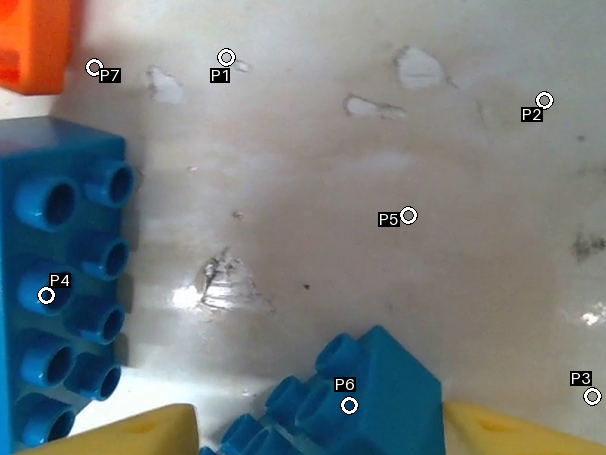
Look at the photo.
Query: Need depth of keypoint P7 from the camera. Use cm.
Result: Approximately 9.3 cm.
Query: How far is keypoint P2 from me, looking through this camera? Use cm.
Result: Its depth is about 7.5 cm.
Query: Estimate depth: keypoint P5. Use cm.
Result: 8.6 cm.
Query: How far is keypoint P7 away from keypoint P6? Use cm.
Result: It's about 8.1 cm.
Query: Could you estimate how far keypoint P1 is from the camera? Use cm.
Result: I'd say 8.6 cm.
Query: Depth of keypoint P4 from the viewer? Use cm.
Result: Approximately 7.9 cm.
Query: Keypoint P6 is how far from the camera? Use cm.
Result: The camera is 7.7 cm from keypoint P6.
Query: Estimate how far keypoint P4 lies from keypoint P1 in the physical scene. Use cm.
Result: Close to 5.3 cm.
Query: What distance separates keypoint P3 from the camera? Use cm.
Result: It's 8.7 cm away.
